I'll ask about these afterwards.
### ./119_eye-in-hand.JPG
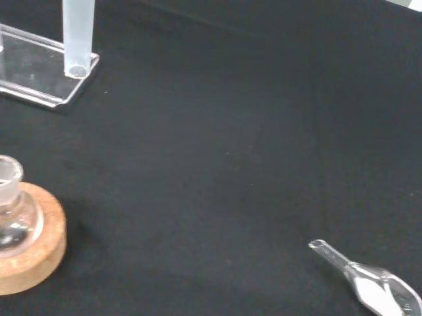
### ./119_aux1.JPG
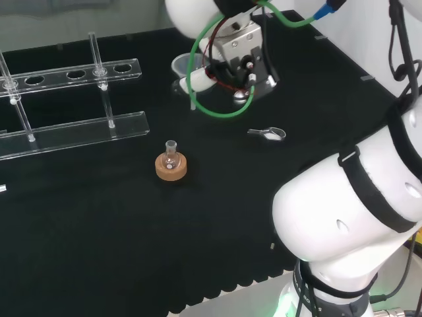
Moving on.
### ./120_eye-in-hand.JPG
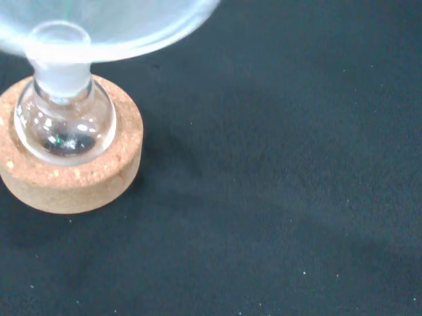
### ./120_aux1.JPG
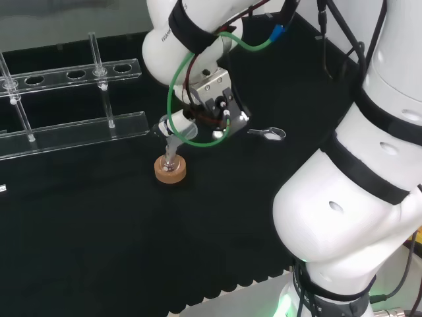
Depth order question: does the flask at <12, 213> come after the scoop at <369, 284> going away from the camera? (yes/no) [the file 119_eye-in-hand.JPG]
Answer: No.
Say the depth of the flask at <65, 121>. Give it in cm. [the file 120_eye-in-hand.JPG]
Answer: 18.9 centimeters.
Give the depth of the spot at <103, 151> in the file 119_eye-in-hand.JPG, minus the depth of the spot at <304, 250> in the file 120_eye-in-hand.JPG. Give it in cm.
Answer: 14.7 centimeters.
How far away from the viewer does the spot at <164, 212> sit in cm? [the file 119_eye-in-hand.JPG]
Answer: 35.4 centimeters.
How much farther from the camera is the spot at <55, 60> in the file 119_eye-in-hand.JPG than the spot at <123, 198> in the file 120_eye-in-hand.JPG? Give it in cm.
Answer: 22.3 centimeters.
